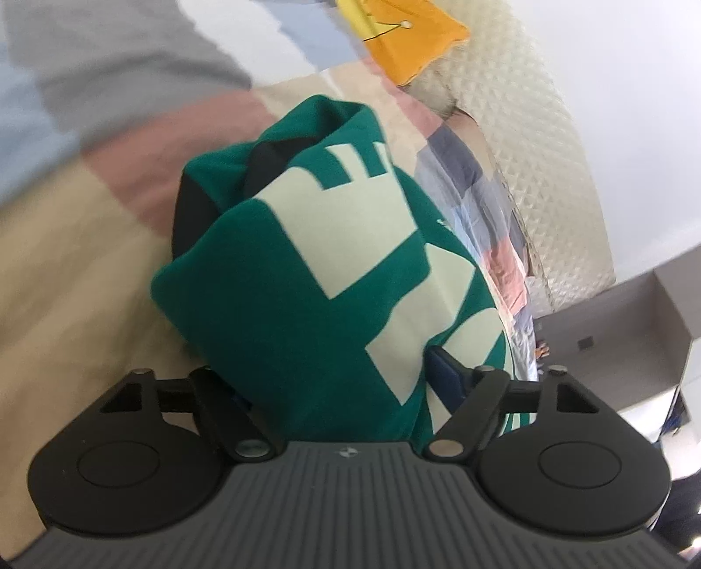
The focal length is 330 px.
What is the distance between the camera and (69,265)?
10.0cm

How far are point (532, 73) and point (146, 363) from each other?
1232 mm

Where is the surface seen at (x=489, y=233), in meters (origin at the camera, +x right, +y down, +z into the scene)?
(0.369, -0.111, 0.824)

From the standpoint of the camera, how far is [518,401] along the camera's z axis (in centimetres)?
8.5

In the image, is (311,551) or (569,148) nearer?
(311,551)

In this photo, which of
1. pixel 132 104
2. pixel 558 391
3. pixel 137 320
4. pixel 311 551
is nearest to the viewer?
pixel 311 551

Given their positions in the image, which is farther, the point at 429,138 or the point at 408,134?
the point at 429,138

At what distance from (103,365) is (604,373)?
189.7cm

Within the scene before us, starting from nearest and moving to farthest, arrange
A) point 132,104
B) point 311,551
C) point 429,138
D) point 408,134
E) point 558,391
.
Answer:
point 311,551 < point 558,391 < point 132,104 < point 408,134 < point 429,138

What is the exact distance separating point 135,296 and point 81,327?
31 millimetres

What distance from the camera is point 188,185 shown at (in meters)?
0.124

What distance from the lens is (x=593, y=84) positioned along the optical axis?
817 mm

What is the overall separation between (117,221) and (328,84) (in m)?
0.392

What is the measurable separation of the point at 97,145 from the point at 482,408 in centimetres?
20.0

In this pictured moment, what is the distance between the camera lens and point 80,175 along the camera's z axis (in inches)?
4.42

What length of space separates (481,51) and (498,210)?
55.3 cm

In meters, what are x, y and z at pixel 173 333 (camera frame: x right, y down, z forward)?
(-0.082, 0.027, 0.134)

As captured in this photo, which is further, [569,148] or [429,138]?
[569,148]

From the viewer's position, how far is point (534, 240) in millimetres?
1151

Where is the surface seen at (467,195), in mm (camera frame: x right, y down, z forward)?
(291, -201, 779)

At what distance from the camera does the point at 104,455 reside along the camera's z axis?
0.151 feet

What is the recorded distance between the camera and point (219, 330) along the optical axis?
0.097m

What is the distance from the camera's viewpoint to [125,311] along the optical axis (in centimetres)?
11.7
